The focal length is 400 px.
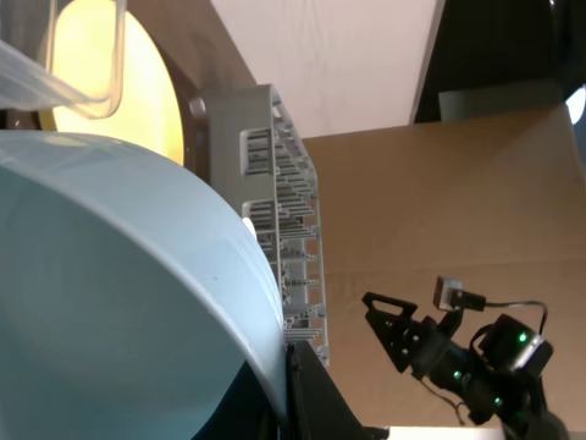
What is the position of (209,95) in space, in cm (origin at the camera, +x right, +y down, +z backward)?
(-11.2, -16.6, -52.7)

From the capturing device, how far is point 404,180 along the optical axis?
1131mm

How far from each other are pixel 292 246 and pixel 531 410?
1.820 ft

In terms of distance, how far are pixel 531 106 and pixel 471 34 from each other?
15.10 inches

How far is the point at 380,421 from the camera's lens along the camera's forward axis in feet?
3.397

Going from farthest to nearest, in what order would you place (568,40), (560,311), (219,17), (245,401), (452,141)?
1. (452,141)
2. (560,311)
3. (568,40)
4. (219,17)
5. (245,401)

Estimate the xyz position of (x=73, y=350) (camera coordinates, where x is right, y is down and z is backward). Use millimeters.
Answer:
(-78, 46, -136)

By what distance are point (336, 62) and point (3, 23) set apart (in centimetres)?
69.2

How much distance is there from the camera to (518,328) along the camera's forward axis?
0.508m

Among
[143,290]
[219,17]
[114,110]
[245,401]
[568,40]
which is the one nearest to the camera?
[245,401]

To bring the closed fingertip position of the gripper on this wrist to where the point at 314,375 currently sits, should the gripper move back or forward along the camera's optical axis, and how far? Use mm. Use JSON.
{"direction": "back", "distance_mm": 22}

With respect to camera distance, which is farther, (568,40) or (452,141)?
(452,141)

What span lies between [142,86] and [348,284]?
33.59 inches

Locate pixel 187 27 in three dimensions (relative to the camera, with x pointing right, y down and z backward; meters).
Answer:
(-0.139, -0.252, -0.513)

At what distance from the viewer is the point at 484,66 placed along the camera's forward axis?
0.961 meters

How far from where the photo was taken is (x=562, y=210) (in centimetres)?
104.2

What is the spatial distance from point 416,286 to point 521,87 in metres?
0.614

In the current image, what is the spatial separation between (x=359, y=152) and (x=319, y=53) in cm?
43.1

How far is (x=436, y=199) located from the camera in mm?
1105

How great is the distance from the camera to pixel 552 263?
102.5cm

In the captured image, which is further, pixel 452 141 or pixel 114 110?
pixel 452 141

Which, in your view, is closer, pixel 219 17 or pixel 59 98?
pixel 59 98

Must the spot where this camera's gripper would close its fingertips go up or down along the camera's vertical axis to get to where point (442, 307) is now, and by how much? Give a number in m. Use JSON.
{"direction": "down", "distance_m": 0.080}

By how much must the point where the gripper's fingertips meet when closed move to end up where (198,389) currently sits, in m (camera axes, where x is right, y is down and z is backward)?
(-0.029, 0.026, -0.043)

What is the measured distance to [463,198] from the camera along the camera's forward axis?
109.2 centimetres

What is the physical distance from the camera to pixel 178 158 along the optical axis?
40.8cm

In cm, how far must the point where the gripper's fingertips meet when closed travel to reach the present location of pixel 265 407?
3.0
